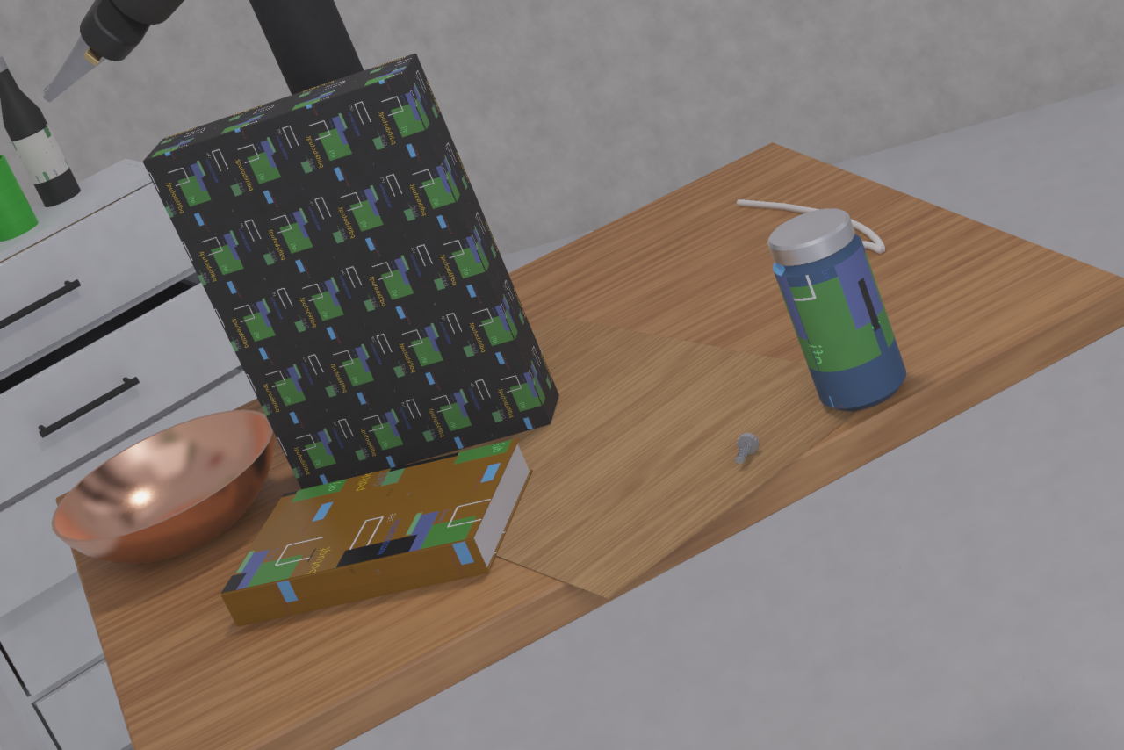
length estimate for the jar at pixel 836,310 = 0.13m
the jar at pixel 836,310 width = 0.06m
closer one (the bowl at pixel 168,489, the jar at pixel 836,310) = the jar
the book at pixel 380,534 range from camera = 1.37m
